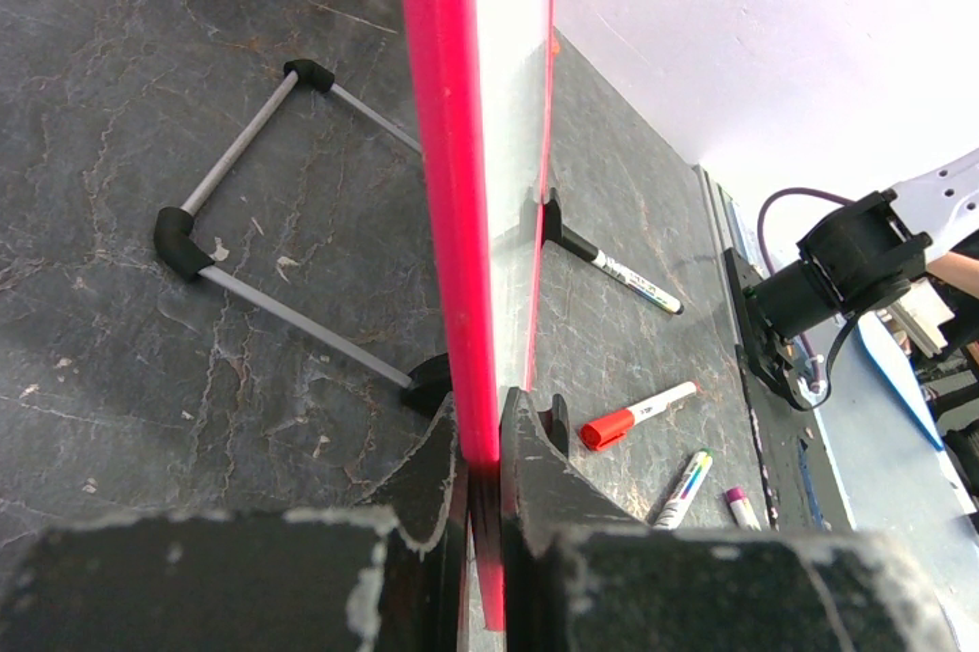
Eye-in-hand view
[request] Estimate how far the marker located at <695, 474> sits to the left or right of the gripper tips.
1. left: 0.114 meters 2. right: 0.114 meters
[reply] 2. right: 0.114 meters
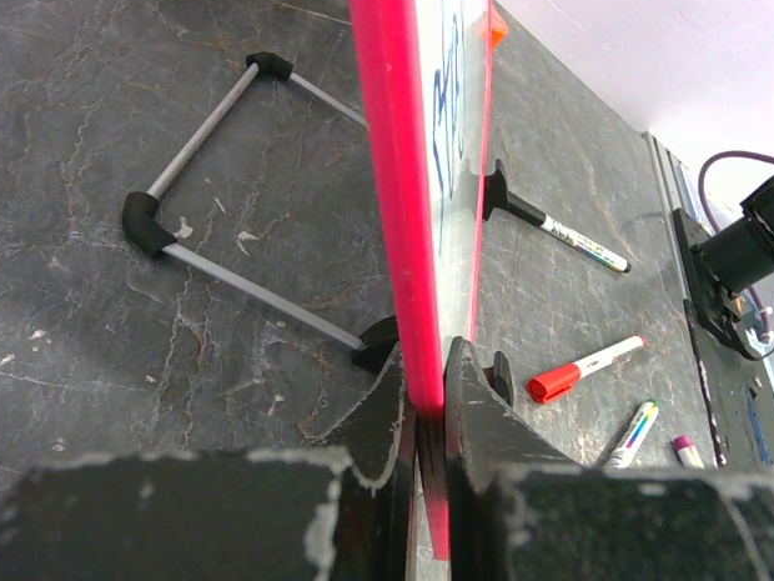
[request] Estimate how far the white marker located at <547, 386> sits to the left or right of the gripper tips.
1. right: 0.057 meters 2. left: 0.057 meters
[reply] 1. right: 0.057 meters
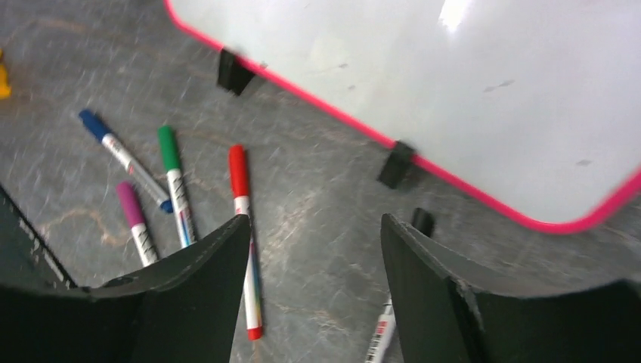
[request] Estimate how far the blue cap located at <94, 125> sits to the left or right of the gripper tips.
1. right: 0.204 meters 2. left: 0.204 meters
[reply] 2. left: 0.204 meters
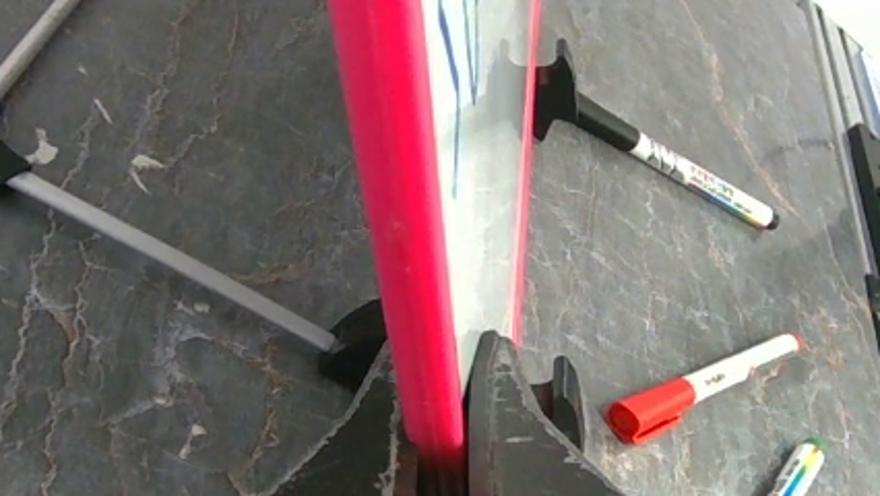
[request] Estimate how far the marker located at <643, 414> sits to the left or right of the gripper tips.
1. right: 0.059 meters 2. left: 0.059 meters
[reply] 1. right: 0.059 meters
